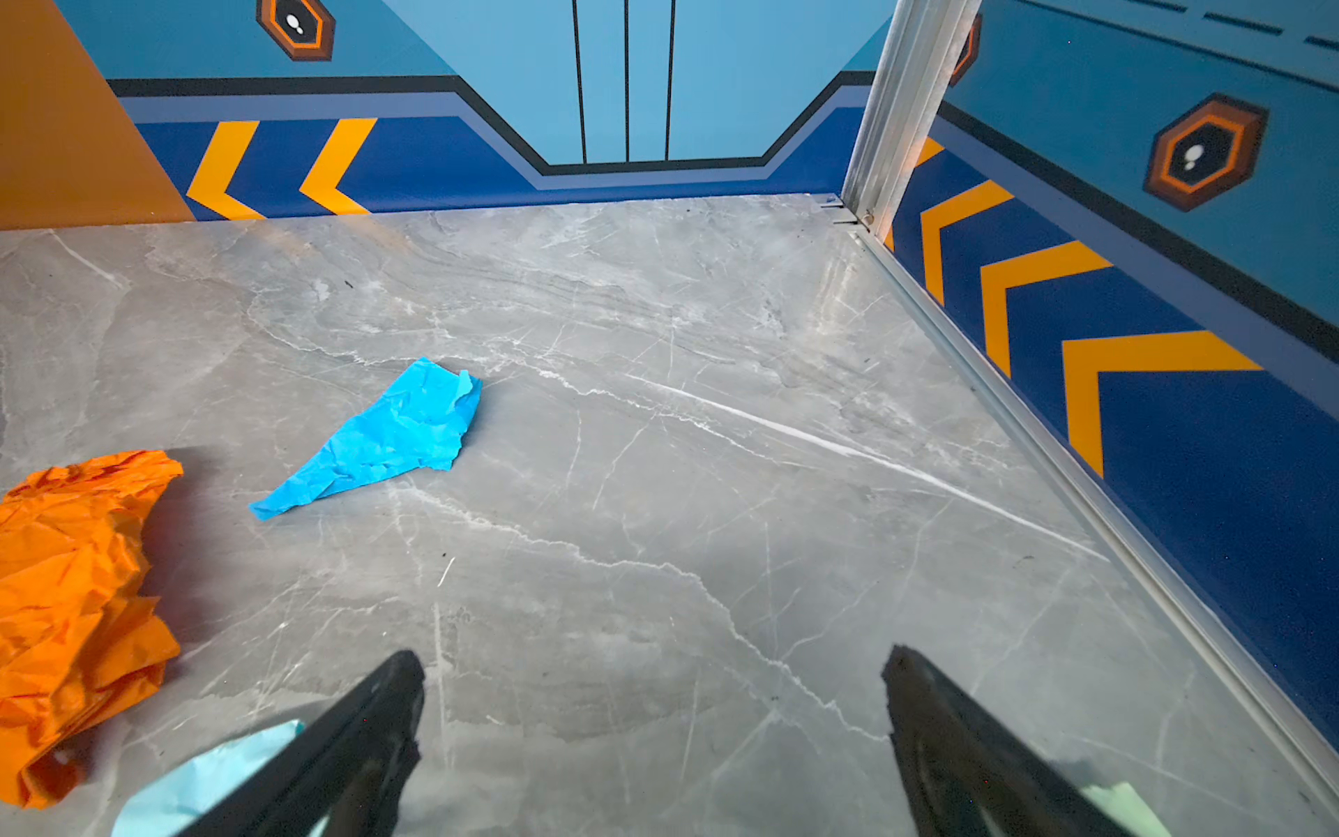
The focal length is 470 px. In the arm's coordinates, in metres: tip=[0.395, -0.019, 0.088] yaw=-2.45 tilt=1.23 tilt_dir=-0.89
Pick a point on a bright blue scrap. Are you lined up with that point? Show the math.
Bright blue scrap: pixel (391, 434)
Where the gripper would land if lowered vertically: (642, 751)
Gap right in the image ≈ -0.117 m
Gap up in the image ≈ 0.114 m
Image right, in the arm's axes = (cos(yaw), sin(yaw)) = (cos(-2.45), sin(-2.45)) = (-0.770, -0.638)
Image up, in the arm's axes = (-sin(yaw), cos(yaw)) = (0.638, -0.770)
Move = gap right × image right + gap up × image up = -0.117 × (-0.770, -0.638) + 0.114 × (0.638, -0.770) = (0.163, -0.013) m
New position = tip + move = (0.395, -0.019) + (0.163, -0.013) = (0.558, -0.032) m
Length of the move = √(0.163² + (-0.013)²) = 0.164 m
Lined up (within 0.02 m)? 0.164 ≥ 0.02, so no
